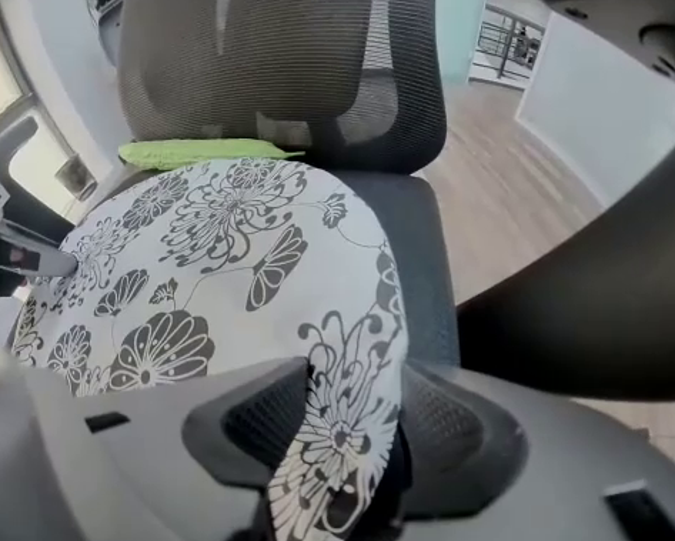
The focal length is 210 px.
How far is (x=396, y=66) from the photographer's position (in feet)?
0.494

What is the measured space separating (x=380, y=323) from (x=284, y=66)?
26.7cm

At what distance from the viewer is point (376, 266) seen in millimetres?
119

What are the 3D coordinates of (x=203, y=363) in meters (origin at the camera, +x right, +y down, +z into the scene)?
(-0.079, 0.055, 0.112)

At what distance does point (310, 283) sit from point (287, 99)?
8.75 inches

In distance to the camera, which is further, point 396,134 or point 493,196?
point 493,196

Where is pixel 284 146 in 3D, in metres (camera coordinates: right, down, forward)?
(-0.072, -0.163, 0.255)

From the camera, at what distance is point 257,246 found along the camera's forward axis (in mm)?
152

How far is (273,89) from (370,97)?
0.114 m

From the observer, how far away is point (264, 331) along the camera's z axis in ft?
0.387

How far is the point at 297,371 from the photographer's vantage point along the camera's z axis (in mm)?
101

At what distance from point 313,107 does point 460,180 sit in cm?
89.5

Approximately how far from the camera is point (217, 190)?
210 millimetres

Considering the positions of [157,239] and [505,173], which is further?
[505,173]

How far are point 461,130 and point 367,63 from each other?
134.8 cm

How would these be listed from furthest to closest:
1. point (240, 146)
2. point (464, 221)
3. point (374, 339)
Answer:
1. point (464, 221)
2. point (240, 146)
3. point (374, 339)

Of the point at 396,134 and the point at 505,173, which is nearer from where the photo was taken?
the point at 396,134

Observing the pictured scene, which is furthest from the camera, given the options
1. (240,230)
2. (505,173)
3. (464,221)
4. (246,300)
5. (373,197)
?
(505,173)

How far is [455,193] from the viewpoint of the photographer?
0.806m

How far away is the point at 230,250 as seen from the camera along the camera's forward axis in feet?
0.510

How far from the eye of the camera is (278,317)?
0.394 feet

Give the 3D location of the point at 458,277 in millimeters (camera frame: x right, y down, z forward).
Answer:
(394, 27, 640)

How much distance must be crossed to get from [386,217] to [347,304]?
0.101 m
